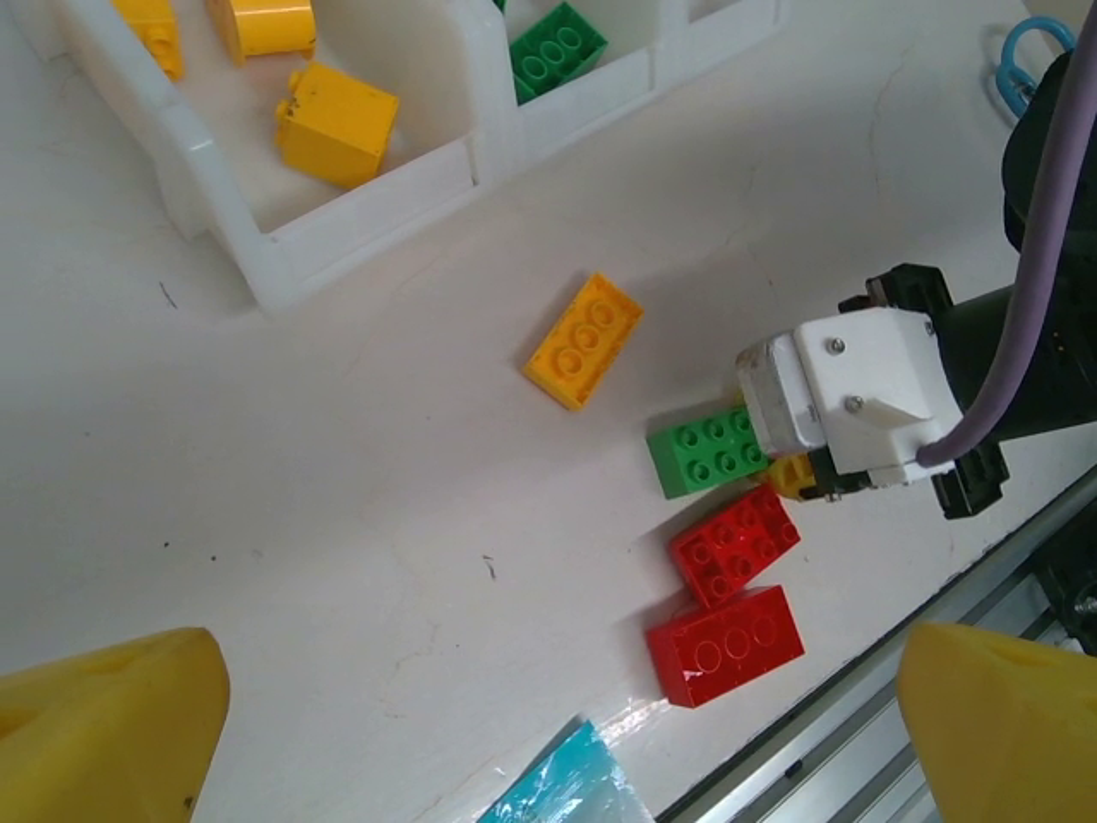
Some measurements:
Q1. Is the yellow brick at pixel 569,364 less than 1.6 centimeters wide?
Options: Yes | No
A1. No

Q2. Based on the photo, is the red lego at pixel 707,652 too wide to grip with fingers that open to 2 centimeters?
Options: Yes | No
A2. Yes

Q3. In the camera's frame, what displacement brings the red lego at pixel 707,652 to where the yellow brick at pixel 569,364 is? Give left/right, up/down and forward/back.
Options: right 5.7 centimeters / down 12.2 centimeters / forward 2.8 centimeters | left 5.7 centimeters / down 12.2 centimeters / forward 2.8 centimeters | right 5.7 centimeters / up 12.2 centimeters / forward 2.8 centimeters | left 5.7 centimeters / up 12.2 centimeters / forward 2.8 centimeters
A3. left 5.7 centimeters / up 12.2 centimeters / forward 2.8 centimeters

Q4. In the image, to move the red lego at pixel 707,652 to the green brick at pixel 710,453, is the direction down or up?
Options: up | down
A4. up

